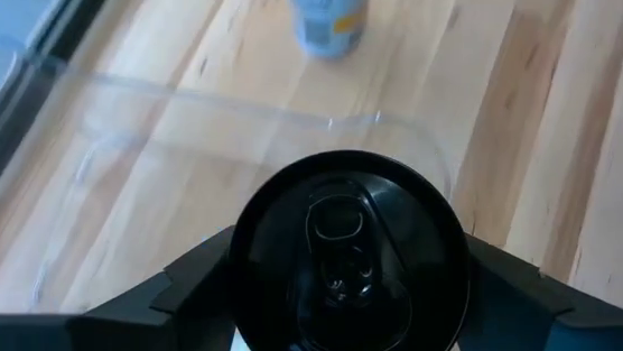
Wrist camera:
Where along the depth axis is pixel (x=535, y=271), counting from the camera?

Depth: 0.076 m.

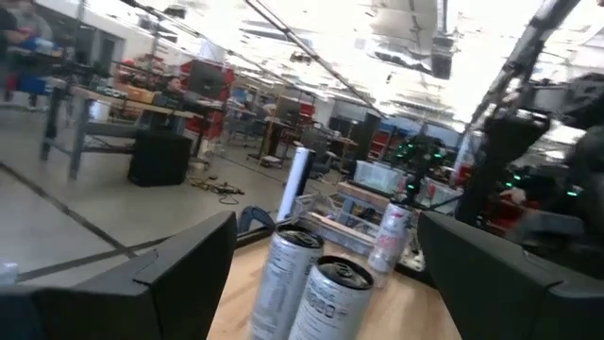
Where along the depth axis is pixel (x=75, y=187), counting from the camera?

Depth: 3.018 m.

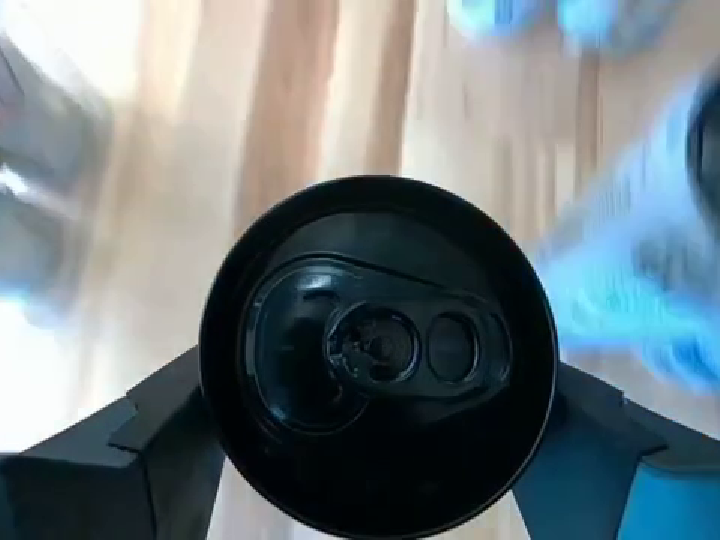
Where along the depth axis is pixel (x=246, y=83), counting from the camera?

Depth: 0.277 m.

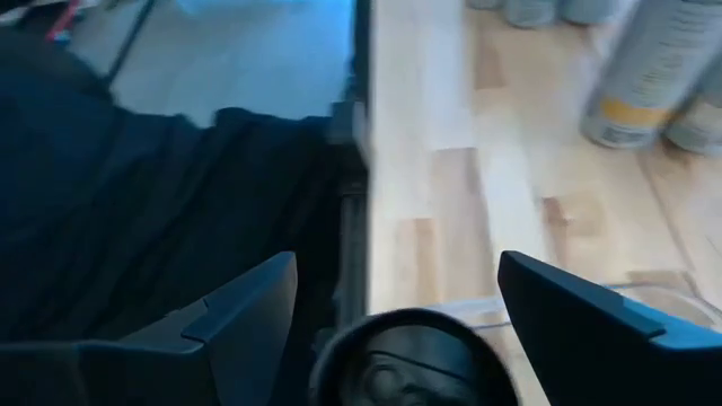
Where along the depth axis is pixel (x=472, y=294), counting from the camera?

Depth: 0.264 m.

